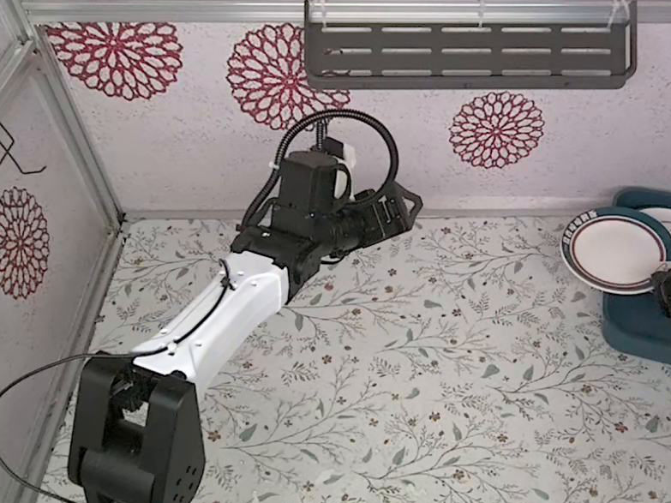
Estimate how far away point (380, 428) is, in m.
0.96
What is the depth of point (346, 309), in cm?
109.7
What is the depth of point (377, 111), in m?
1.13
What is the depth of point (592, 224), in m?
1.07
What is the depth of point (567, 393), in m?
1.00
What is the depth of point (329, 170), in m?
0.70
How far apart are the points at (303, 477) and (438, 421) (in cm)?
21.5
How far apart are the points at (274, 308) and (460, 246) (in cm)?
61.5
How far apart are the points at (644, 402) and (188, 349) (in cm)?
73.9
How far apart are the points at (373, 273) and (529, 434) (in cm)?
39.3
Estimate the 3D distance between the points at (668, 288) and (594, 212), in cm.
22.7
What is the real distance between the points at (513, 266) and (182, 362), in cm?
76.5
